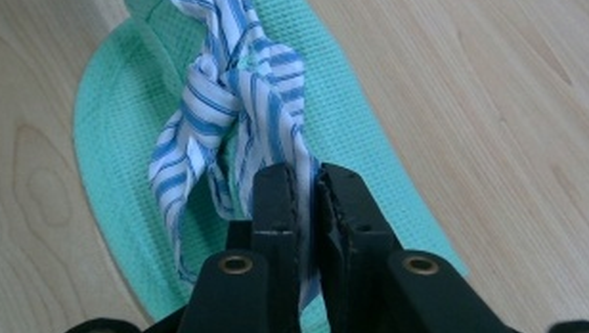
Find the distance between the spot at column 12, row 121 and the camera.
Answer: 155 millimetres.
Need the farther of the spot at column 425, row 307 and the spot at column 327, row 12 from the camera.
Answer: The spot at column 327, row 12.
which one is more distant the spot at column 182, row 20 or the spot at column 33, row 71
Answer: The spot at column 33, row 71.
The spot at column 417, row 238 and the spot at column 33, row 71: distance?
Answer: 174 millimetres.
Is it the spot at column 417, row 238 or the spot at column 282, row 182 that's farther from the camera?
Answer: The spot at column 417, row 238.
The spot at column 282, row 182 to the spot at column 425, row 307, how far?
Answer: 38 millimetres.
